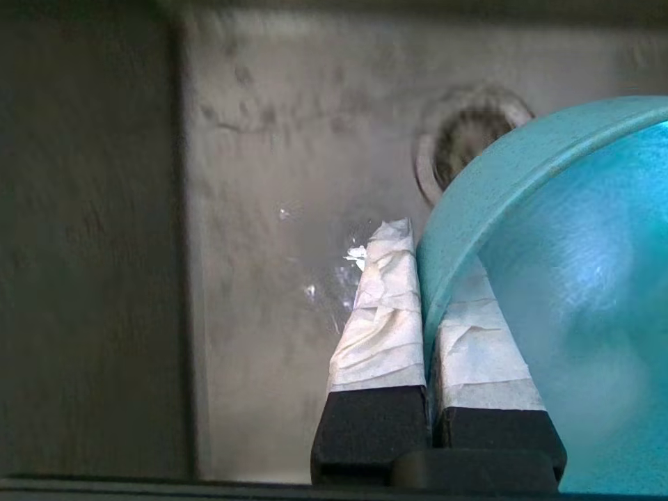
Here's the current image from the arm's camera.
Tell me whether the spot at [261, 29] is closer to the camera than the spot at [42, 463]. Nope
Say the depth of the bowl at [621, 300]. About 17.2 centimetres
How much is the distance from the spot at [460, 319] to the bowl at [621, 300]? About 11.4 centimetres
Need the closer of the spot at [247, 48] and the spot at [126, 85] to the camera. The spot at [126, 85]
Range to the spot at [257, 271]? About 36.7 centimetres
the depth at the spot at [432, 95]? About 36.8 centimetres
